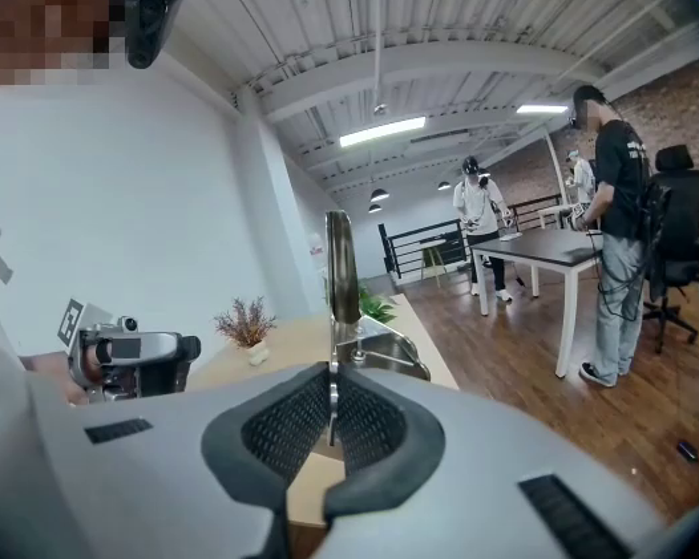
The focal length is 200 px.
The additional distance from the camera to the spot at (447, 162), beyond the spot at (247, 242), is 3.36 metres.
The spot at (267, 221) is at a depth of 1.60 metres.
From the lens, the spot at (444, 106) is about 2.62 metres away.
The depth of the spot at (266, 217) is 1.59 metres.
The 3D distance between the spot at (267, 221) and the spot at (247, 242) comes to 0.27 metres.
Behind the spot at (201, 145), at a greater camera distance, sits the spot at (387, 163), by 3.56 metres.
